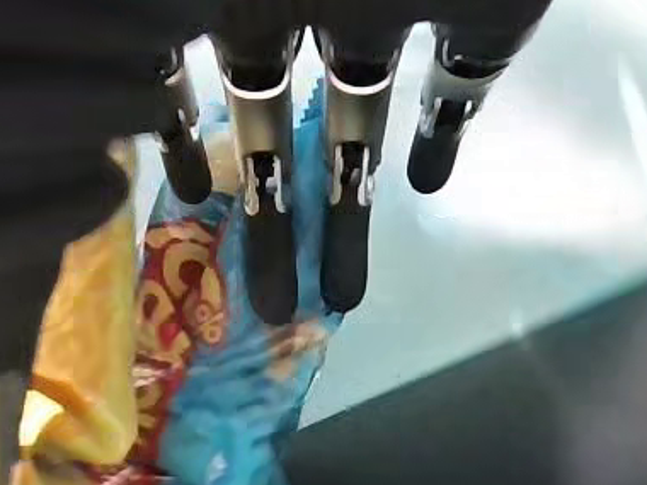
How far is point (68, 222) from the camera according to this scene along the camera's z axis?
0.058 meters

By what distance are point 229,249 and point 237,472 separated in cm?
5.9

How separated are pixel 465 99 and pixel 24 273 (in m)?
0.103

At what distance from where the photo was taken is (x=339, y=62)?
0.109m

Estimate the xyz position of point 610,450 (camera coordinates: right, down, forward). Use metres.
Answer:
(0.108, 0.079, 0.208)

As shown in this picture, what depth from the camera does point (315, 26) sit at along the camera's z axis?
3.37 inches

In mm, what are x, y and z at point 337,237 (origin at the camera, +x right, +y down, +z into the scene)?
(3, -1, 140)

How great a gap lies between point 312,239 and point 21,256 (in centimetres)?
9.1

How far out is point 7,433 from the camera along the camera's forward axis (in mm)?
72

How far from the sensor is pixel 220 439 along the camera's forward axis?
13.4 cm

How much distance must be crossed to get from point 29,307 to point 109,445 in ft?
0.205

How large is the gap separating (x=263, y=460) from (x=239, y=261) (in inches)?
2.14

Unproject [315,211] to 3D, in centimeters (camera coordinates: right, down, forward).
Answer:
(-0.2, -0.8, 14.0)

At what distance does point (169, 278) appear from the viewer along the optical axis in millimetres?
140

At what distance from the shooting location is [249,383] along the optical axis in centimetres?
13.8

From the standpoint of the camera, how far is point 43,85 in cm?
4.8

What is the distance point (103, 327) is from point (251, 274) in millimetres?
38

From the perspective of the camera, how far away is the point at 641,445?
20.3 centimetres
